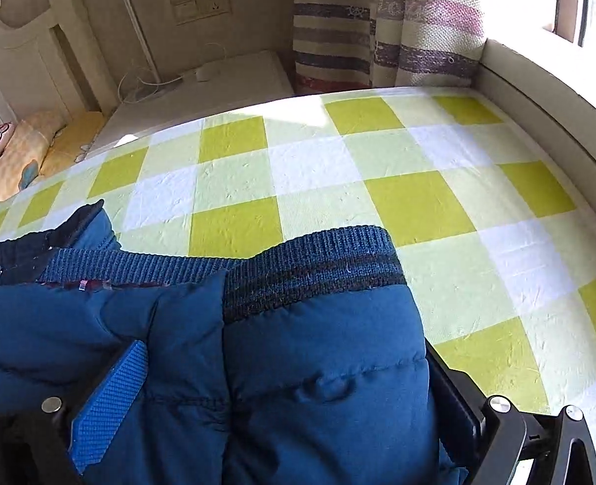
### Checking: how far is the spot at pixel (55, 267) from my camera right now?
It's about 12.9 cm away.

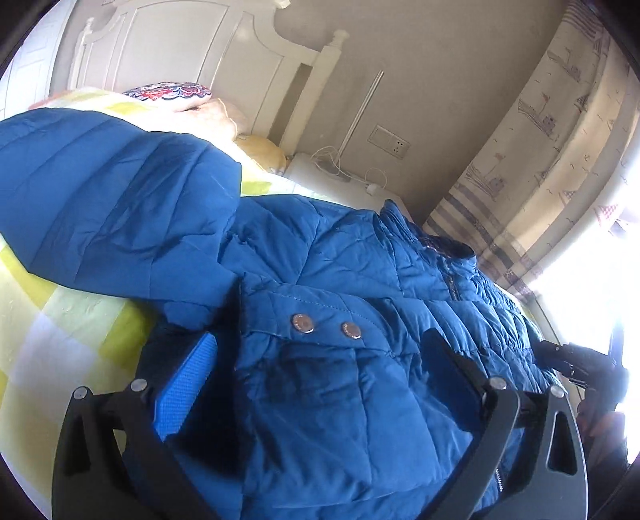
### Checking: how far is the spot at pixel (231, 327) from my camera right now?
It's about 12.0 cm away.

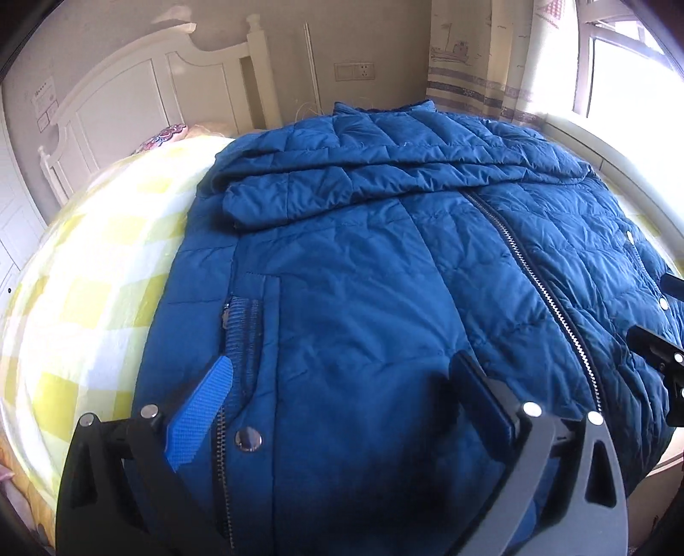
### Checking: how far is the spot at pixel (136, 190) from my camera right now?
It's about 29.1 cm away.

